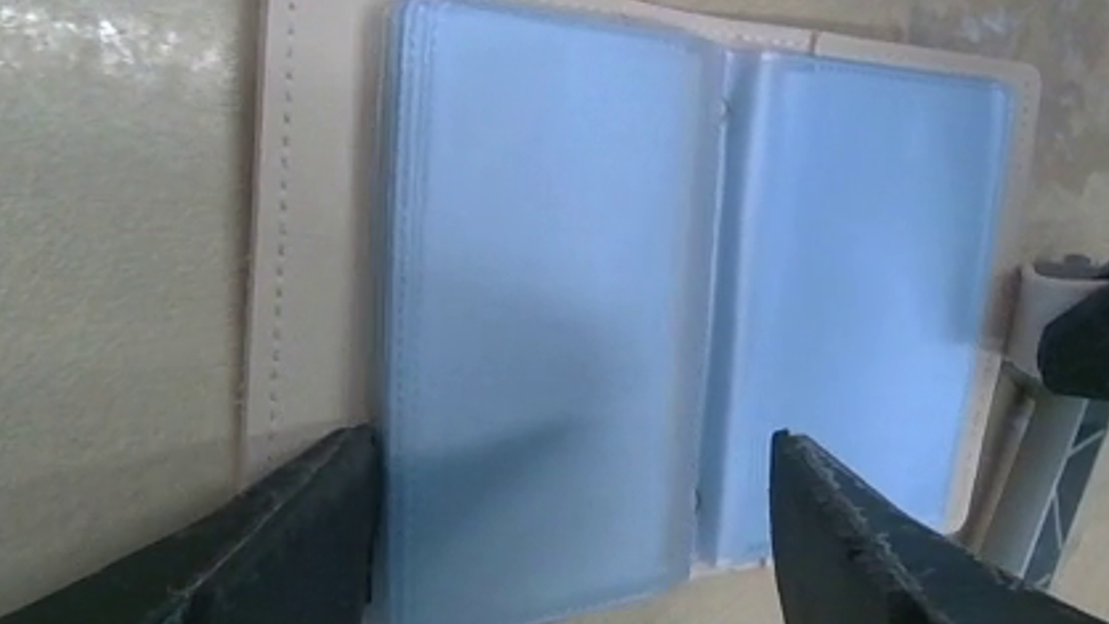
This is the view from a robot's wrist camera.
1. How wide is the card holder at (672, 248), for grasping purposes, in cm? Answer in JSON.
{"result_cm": 9.5}
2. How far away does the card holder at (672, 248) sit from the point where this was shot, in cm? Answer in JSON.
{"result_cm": 17.2}
